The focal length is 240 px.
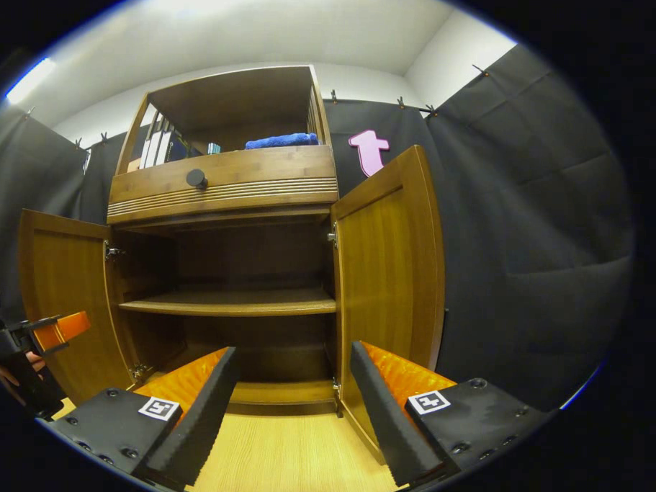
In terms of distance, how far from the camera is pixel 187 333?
2.342 ft

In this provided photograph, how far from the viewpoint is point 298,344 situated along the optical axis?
0.790 m

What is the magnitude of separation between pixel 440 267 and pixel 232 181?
0.415 m

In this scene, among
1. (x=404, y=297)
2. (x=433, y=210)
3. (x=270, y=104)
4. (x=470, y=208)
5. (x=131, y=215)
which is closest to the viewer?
(x=433, y=210)

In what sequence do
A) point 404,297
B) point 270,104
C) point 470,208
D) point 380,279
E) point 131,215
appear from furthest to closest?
point 470,208, point 270,104, point 131,215, point 380,279, point 404,297

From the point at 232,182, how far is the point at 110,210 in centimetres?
33.2

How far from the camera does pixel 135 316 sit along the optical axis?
0.442 m

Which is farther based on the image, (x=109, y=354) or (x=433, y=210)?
(x=109, y=354)

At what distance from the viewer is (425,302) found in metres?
0.193

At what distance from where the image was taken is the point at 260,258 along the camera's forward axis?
0.801m

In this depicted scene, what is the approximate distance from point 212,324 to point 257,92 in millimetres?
1010

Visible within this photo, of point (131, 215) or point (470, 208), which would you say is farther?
point (470, 208)

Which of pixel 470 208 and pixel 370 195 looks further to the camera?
pixel 470 208

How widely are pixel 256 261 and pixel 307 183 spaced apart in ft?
1.512

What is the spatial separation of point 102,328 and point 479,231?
139.5cm

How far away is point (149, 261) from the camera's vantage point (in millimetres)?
551

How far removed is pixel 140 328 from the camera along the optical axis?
0.452 meters

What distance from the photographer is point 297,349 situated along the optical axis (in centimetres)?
78.8

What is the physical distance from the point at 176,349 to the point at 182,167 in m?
0.699

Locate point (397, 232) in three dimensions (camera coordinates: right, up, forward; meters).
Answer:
(0.076, 0.017, 0.243)

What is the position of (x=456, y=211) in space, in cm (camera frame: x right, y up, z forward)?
(65.0, 19.2, 101.1)

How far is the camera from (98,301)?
0.315 metres

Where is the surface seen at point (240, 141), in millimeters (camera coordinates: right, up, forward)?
(-348, 503, 823)
